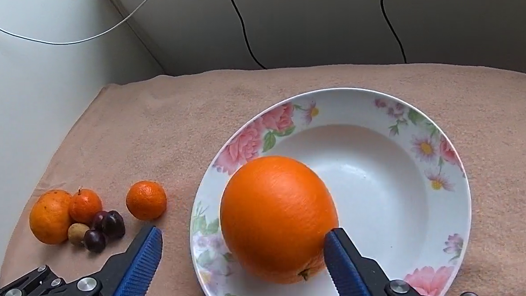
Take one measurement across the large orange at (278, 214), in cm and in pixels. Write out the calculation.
Actual span ≈ 6.0 cm
Endpoints: (258, 276), (296, 160)
Span in the image = √((296 − 258)² + (276 − 160)²) = 122 px
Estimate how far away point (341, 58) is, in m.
0.385
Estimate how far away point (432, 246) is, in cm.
11.7
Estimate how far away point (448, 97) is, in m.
0.179
